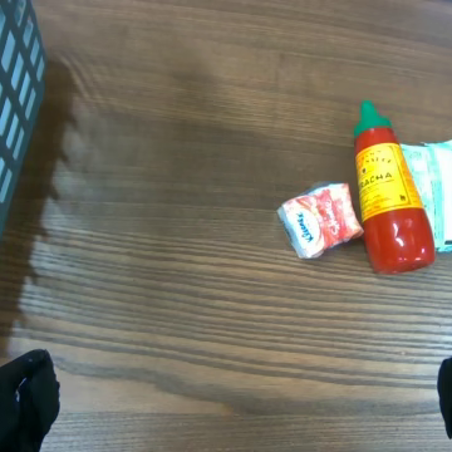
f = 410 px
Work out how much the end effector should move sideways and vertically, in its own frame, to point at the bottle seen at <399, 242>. right 12.9 cm, down 9.8 cm
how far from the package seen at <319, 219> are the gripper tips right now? approximately 29.0 cm
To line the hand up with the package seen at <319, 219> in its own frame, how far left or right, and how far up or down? right 6.0 cm, down 8.7 cm
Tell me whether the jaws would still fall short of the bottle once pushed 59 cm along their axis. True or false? false
